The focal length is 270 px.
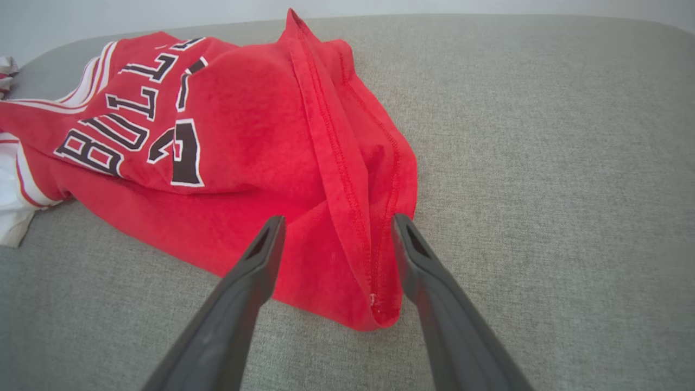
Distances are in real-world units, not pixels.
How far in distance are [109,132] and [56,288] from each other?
0.122 meters

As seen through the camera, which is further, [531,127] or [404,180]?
[531,127]

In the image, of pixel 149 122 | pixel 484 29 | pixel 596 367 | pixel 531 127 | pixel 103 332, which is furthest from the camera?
pixel 484 29

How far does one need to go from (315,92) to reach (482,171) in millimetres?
128

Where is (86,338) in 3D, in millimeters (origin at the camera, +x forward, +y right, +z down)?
(159, -164, 90)

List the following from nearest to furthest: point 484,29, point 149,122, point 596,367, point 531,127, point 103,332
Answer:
point 596,367 < point 103,332 < point 531,127 < point 149,122 < point 484,29

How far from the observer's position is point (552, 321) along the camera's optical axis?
5.27 inches

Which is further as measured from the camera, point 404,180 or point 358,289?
point 404,180

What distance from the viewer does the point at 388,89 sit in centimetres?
22.8

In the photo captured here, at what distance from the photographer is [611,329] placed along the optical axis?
128 mm

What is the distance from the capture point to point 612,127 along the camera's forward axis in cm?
18.8

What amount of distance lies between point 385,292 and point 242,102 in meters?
0.140

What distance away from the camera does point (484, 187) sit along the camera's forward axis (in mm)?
171

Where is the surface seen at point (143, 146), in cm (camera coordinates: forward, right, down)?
(21.1, -16.3, -3.9)

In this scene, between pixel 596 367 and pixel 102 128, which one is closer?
pixel 596 367

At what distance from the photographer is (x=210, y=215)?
0.584ft

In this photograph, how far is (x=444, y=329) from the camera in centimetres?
6.5

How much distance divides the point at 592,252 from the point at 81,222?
346 millimetres

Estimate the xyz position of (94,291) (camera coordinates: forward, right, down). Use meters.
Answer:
(0.172, -0.169, 0.065)

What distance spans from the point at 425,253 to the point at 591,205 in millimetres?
144

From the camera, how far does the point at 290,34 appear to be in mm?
229

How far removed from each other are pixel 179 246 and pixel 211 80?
0.340ft

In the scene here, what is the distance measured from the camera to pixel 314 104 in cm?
18.7
